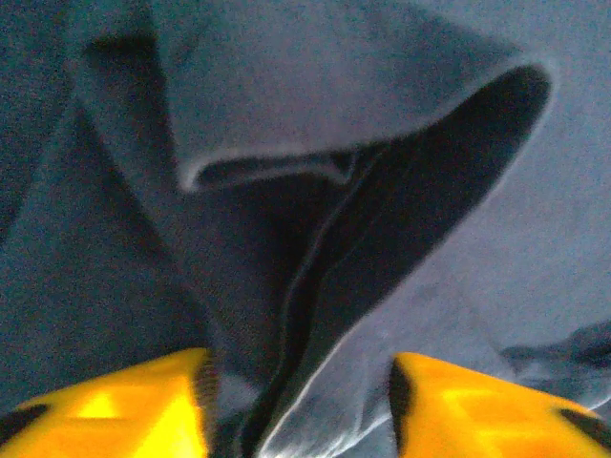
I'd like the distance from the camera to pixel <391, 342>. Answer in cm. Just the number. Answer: 13.8
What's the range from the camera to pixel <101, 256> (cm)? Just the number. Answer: 8.6
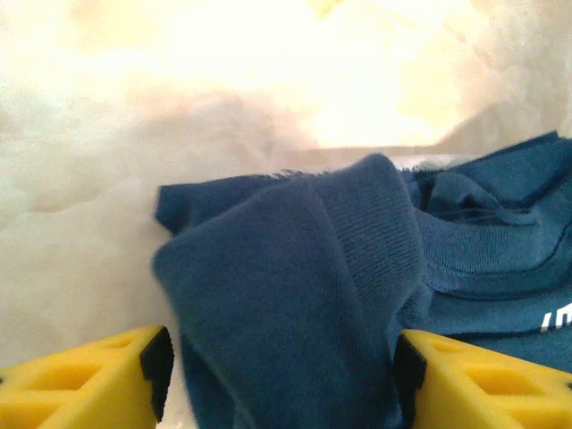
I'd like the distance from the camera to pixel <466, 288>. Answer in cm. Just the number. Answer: 12.0
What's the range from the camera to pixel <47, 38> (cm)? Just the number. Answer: 10.1
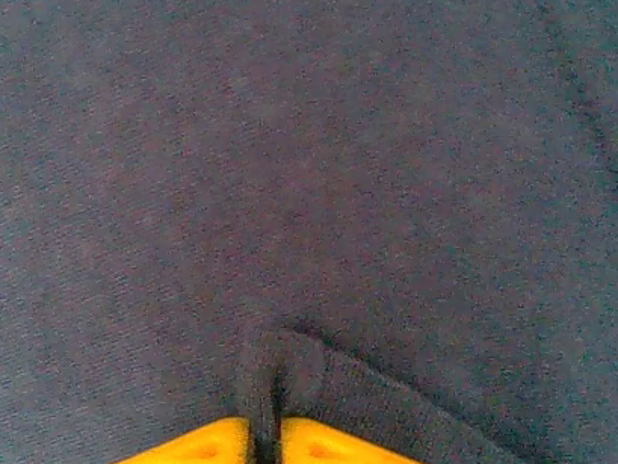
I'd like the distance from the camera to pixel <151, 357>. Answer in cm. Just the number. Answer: 10.0
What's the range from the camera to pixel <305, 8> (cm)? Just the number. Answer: 9.1
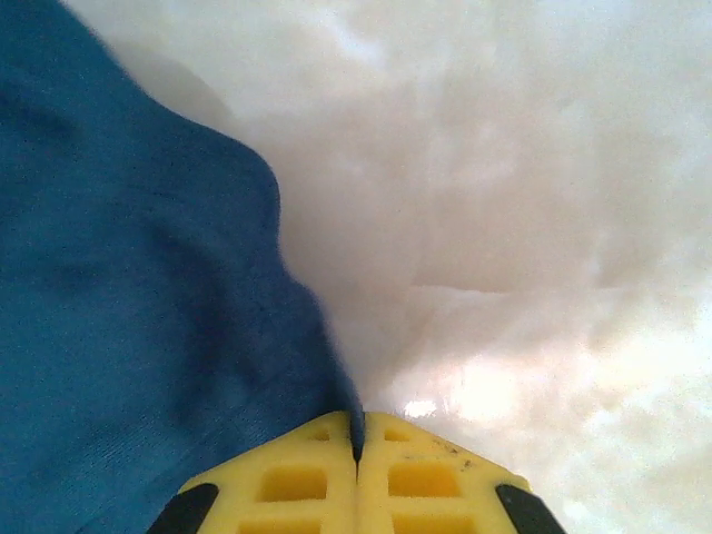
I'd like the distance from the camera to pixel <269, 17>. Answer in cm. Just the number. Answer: 9.5
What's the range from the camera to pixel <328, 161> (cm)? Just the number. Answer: 10.2
